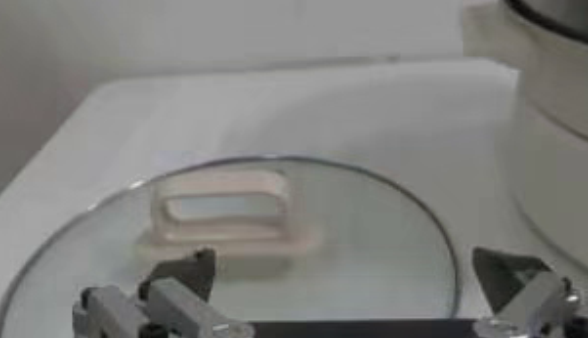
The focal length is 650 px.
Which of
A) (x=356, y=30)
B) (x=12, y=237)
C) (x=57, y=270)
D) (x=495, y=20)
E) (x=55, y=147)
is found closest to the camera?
(x=495, y=20)

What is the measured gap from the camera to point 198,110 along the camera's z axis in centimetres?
67.4

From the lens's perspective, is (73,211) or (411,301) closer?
(411,301)

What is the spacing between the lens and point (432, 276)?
407 millimetres

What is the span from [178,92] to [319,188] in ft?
0.93

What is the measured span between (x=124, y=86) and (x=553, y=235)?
0.53m

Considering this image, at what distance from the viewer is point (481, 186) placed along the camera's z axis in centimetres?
49.1

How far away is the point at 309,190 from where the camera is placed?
0.50 meters

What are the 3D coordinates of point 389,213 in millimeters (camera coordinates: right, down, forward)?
(68, 31, 461)

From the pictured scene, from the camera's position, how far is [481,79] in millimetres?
662

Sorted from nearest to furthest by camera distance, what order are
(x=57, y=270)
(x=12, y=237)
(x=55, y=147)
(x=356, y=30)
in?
(x=57, y=270)
(x=12, y=237)
(x=55, y=147)
(x=356, y=30)

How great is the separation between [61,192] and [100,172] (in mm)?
38

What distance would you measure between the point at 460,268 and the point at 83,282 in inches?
9.82

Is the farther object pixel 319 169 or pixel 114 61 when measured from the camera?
pixel 114 61

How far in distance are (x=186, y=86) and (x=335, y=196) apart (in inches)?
12.27

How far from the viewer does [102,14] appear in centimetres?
73.3

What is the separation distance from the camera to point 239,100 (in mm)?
687

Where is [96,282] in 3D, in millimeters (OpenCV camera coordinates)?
(-132, 75, 442)

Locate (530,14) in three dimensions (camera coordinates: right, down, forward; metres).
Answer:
(0.136, -0.088, 0.360)

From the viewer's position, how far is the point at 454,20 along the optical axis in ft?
2.30

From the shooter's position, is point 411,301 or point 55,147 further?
point 55,147

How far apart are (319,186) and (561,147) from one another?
0.629 feet

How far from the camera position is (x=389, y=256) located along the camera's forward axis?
42.6 cm
